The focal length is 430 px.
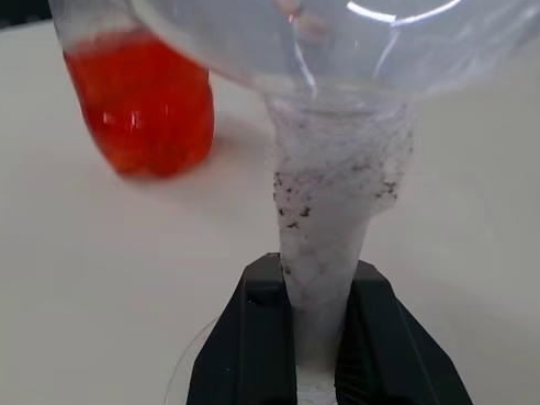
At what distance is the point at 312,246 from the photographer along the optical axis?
6.3 cm

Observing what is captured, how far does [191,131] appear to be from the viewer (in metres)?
0.236

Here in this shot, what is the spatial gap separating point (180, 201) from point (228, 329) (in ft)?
0.565

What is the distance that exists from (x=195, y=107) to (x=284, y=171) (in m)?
0.184

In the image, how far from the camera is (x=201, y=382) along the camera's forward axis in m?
0.059

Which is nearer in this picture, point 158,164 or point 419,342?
point 419,342

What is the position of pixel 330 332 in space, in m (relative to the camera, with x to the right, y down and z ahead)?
(0.011, 0.022, 0.074)

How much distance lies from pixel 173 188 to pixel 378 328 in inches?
7.54

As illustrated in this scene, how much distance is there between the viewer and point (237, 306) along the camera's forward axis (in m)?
0.071

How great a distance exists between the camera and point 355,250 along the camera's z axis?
0.065 m

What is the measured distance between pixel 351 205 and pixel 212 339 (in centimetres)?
2.9

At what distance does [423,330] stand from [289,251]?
25 mm

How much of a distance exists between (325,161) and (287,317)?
2.7 cm

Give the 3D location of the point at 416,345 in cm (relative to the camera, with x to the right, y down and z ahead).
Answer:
(2.2, 2.2, 6.5)

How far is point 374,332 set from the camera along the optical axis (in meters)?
0.066

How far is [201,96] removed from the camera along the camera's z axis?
0.235 meters

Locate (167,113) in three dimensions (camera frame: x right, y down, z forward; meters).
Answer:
(-0.052, -0.045, 0.221)

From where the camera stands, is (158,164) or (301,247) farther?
(158,164)

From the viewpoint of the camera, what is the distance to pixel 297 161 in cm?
5.9

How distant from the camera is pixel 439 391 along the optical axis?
0.197ft
